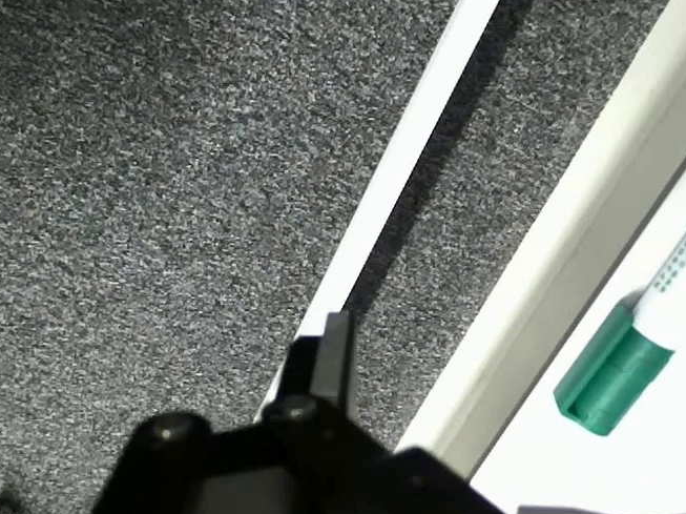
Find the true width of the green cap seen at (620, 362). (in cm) 2.1
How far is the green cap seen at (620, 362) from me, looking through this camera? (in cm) 21.0
